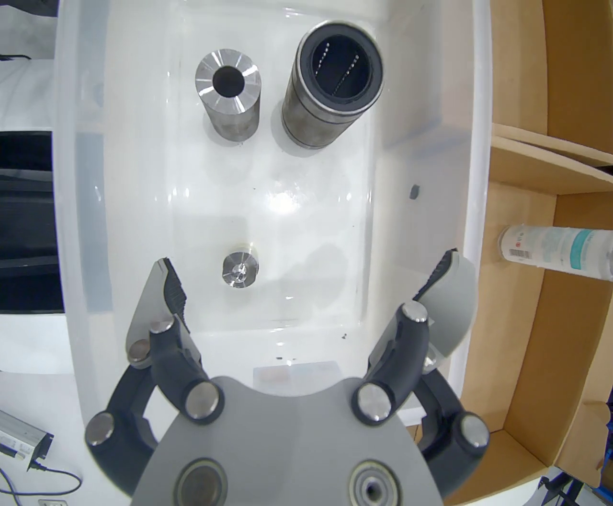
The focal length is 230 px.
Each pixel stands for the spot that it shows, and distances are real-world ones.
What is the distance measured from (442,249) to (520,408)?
309 millimetres

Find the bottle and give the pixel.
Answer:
[555, 251]

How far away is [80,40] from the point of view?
0.080 meters

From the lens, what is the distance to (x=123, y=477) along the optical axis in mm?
54

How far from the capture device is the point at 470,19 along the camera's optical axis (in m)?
0.104

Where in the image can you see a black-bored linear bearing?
(334,91)

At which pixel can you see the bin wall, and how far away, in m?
[473, 143], 0.110 m

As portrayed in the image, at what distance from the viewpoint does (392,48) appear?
0.568 feet

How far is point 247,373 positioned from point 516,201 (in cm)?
32.5

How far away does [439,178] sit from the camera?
0.132 m

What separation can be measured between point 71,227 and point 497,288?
34.8 cm

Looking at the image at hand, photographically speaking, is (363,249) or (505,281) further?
(505,281)

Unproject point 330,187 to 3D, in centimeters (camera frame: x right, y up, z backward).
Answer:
(2.8, 4.9, -19.9)

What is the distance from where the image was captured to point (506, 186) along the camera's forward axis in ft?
0.731

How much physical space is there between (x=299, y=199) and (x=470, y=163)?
0.399ft

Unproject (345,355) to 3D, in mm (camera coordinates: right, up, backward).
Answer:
(46, -110, -221)

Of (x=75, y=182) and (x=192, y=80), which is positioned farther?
(x=192, y=80)

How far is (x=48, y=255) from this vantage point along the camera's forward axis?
16.54 inches

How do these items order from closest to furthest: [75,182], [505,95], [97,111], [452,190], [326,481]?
[326,481]
[75,182]
[452,190]
[97,111]
[505,95]

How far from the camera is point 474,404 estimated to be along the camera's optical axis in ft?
0.833

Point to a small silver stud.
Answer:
(241, 270)
